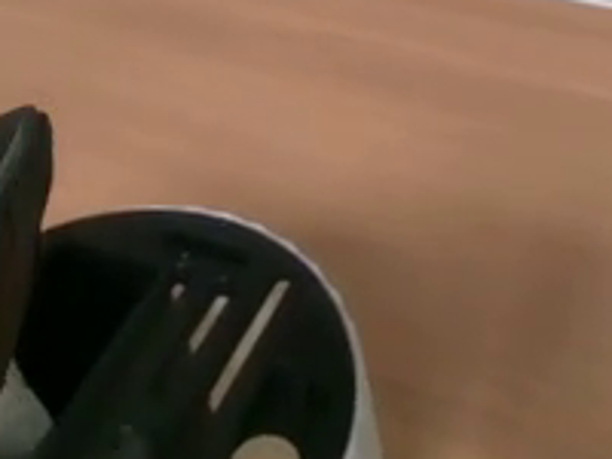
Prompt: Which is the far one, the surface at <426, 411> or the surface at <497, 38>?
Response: the surface at <497, 38>

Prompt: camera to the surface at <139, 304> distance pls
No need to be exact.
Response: 12 inches

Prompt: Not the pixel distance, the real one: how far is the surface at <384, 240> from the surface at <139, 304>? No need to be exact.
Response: 11 inches

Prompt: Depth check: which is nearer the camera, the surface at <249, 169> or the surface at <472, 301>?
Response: the surface at <472, 301>

